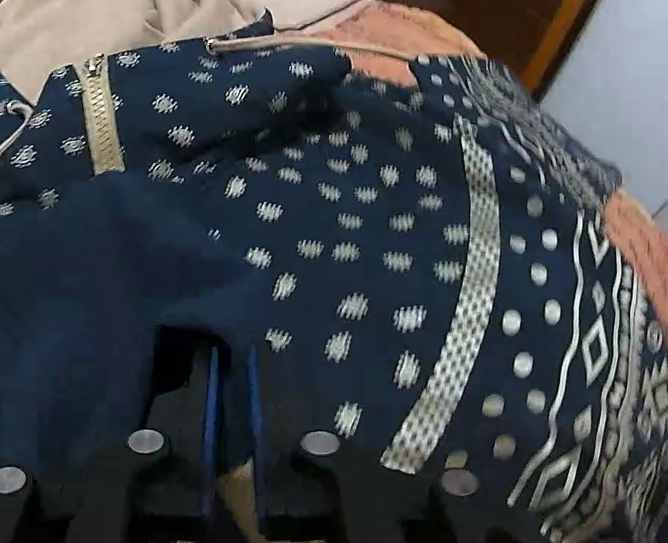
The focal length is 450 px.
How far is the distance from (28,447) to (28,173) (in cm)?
12.2

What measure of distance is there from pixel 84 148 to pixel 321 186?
120mm

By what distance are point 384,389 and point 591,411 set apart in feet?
0.28

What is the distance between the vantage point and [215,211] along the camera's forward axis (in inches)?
8.00

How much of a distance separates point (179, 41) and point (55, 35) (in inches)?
4.01

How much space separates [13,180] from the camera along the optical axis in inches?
6.35

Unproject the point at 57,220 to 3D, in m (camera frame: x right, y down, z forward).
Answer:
(-0.116, -0.021, 0.163)

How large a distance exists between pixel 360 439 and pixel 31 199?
0.570 ft

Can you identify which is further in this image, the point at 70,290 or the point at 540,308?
the point at 540,308

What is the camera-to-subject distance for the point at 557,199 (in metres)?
0.20

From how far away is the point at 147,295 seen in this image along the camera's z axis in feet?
0.54

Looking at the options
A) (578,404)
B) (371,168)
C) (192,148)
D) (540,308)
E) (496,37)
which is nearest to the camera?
(578,404)

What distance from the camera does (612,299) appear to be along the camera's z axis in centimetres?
17.5

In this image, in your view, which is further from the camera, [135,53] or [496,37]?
[496,37]

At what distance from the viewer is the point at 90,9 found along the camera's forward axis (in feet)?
0.77

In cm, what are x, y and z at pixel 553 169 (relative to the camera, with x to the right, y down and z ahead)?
(12.5, -5.3, 22.4)

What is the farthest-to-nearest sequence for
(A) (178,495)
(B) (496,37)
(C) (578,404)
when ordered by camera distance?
1. (B) (496,37)
2. (C) (578,404)
3. (A) (178,495)

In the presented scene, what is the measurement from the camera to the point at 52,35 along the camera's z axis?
0.722ft

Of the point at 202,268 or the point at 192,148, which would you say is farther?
the point at 192,148

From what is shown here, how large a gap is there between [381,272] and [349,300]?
0.02 metres

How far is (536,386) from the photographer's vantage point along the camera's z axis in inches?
6.28

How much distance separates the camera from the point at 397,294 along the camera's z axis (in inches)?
7.32

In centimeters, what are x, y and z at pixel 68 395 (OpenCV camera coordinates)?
(-9.1, 4.6, 13.3)
